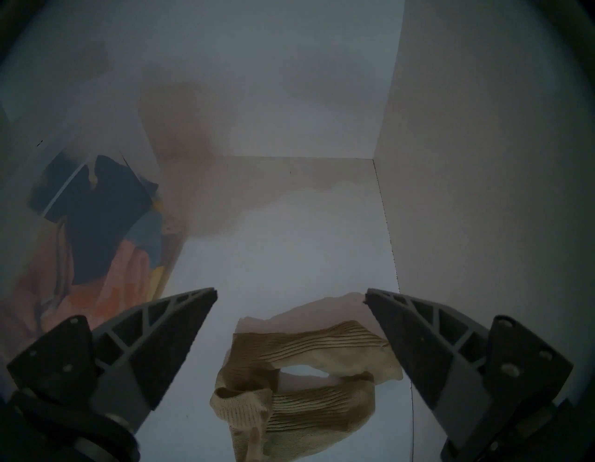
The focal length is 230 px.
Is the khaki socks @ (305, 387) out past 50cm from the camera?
No
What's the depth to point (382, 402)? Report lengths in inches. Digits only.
8.4
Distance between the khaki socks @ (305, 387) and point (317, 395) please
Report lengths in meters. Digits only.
0.022
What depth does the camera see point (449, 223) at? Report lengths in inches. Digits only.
7.4
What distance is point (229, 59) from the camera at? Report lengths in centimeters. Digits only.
32.2
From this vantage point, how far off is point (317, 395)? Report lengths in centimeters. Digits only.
20.3
